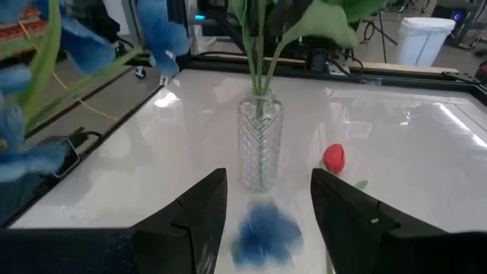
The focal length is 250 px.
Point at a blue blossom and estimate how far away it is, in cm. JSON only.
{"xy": [164, 33], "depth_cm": 12.0}
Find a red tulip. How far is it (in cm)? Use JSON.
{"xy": [333, 155], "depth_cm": 34.9}
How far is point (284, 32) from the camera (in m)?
0.225
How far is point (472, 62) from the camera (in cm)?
325.5
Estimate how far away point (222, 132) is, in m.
0.440
